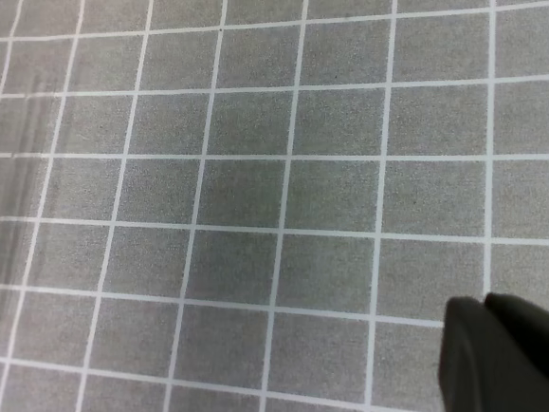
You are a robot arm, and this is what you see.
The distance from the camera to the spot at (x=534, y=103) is 27 centimetres.
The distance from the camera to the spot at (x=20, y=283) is 32 centimetres.
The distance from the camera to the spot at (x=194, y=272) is 29 centimetres.
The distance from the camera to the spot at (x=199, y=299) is 29 centimetres.
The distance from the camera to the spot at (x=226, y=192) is 30 centimetres.
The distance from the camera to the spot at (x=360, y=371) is 26 centimetres.
